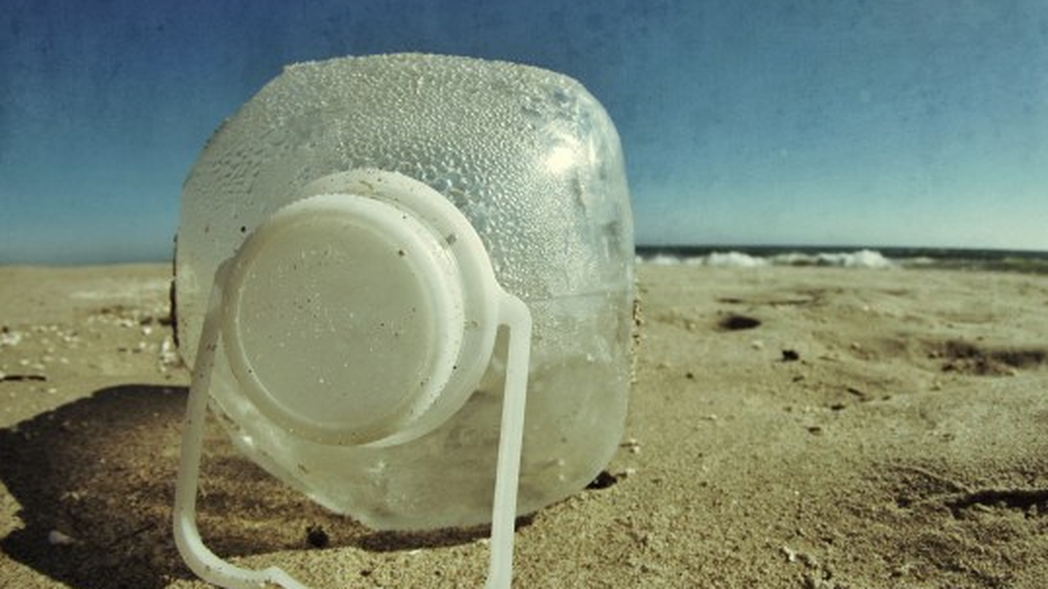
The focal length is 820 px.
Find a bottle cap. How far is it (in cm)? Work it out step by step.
Pixel: (359, 314)
Edge pixels: (240, 383), (480, 244)
Span in the image = √((480 - 240)² + (383 - 244)²) = 277 px
Real span ≈ 6.1 cm
Depth = focal length · real span / span in the image = 820 · 6.1 / 277 = 18.1 cm
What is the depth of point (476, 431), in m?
0.22
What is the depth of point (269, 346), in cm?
18.5
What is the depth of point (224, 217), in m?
0.23
